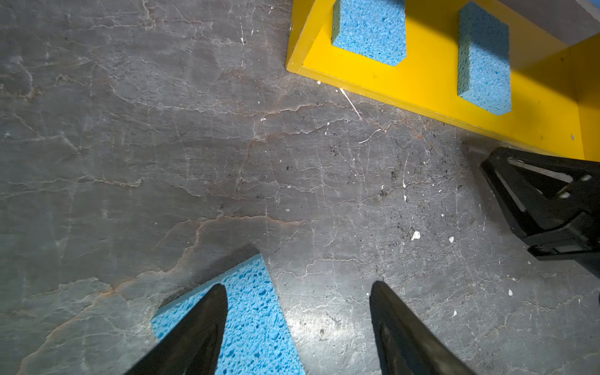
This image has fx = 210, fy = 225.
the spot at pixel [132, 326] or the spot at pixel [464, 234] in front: the spot at pixel [132, 326]
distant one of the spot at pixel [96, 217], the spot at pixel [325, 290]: the spot at pixel [325, 290]
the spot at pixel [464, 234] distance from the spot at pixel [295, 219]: 0.207 m
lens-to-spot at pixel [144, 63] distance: 0.158 m
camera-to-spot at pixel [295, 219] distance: 0.181 m
